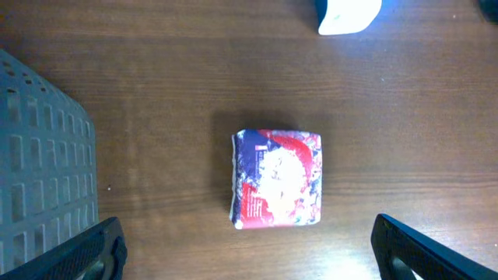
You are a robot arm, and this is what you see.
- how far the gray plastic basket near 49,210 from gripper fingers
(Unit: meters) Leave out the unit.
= 0.228
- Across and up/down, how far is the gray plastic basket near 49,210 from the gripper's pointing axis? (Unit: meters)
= 0.183 left; 0.086 down
